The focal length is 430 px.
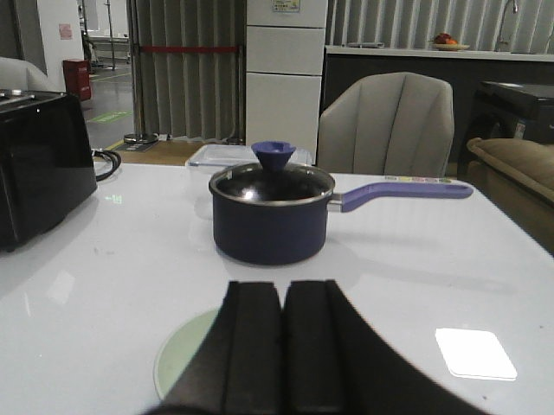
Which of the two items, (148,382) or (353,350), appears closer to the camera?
(353,350)

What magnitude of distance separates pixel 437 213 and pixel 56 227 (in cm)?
61.5

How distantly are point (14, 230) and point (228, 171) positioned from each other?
282mm

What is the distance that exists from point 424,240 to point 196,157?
0.394m

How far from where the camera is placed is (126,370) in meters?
0.376

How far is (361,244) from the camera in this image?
62.1 centimetres

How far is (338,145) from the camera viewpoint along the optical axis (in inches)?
63.75

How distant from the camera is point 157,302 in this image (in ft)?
1.545

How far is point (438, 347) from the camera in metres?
0.418

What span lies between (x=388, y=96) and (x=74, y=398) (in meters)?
1.484

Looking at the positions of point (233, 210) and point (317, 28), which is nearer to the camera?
point (233, 210)

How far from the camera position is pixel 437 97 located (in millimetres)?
1473

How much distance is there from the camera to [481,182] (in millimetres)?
1623

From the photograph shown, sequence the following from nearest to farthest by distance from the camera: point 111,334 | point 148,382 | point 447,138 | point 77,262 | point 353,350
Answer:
point 353,350, point 148,382, point 111,334, point 77,262, point 447,138

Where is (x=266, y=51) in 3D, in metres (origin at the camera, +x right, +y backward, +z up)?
(-0.063, -3.332, 1.139)

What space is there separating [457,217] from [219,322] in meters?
0.707

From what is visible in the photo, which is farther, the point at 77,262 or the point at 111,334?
the point at 77,262

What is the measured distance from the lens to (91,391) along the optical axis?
0.353 m

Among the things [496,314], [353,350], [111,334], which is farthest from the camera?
[496,314]

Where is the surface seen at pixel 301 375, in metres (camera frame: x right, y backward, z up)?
(0.005, -0.083, -0.034)

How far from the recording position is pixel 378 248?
2.007 ft

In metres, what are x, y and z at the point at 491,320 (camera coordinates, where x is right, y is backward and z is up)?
(0.234, -0.463, -0.132)

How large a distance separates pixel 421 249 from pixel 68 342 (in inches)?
18.11
